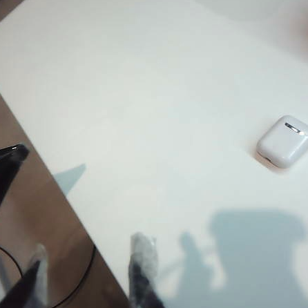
the wireless headphone case seen at 285,141, width
[centimetres] Round it. Leave out the unit.
6
From this vantage point, how far off is the desktop seen at 168,83 in centimetres? Round it. Leave out the unit.
46
